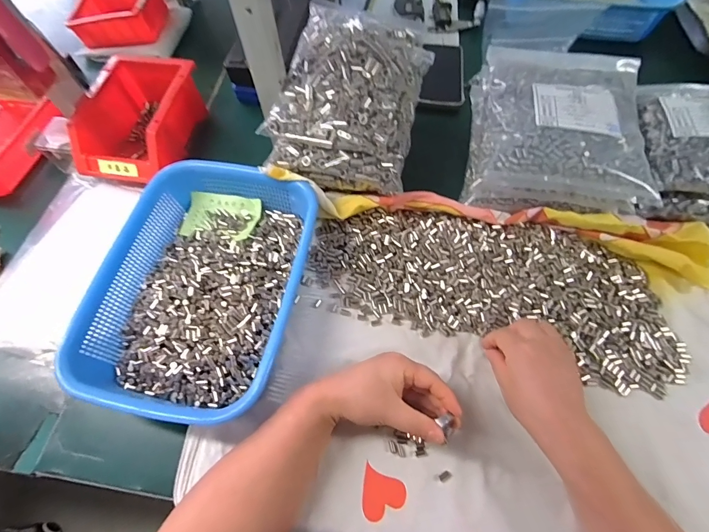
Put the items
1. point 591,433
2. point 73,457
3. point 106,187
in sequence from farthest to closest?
point 106,187 > point 73,457 > point 591,433

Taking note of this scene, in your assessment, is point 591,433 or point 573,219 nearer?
point 591,433

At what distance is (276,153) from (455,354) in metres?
0.31

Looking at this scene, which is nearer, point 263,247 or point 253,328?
point 253,328

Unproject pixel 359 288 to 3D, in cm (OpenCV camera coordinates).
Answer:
(0.6, 2.9, 45.3)

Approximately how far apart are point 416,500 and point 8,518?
1.13 metres

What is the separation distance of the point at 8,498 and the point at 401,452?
43.03 inches

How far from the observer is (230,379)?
0.38 m

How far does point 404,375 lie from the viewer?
33.7 centimetres

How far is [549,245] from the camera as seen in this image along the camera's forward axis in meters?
0.46

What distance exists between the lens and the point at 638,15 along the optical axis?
0.66 metres

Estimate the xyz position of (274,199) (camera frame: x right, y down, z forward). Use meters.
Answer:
(-0.103, -0.085, 0.482)

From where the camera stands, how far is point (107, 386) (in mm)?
363

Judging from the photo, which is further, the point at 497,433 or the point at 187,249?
the point at 187,249

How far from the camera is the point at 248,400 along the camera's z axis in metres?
0.32

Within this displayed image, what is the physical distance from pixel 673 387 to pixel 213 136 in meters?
0.69

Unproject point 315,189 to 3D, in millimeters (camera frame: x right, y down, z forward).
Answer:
(-47, -91, 447)

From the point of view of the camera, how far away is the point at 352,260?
465 mm

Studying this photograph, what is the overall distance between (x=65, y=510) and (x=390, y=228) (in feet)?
3.88

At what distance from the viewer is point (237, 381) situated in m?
0.38

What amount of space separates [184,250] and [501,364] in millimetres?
387

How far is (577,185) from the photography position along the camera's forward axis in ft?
1.38

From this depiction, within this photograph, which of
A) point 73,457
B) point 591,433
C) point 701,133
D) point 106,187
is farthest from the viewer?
point 106,187
